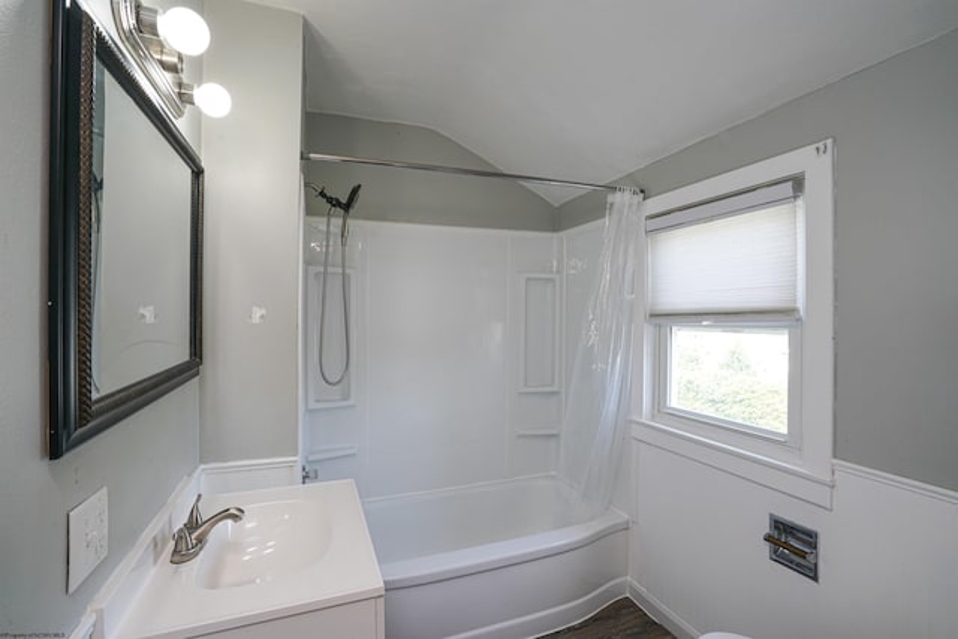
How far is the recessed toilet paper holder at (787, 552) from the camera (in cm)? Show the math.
Edges: (769, 514), (817, 581)
True size ≈ 30.0 cm
Size in pixels = √((817 - 769)² + (581 - 514)²) = 82 px
Focal length ≈ 440 px
Depth = focal length × true size / size in pixels = 440 × 30.0 / 82 = 161.0 cm
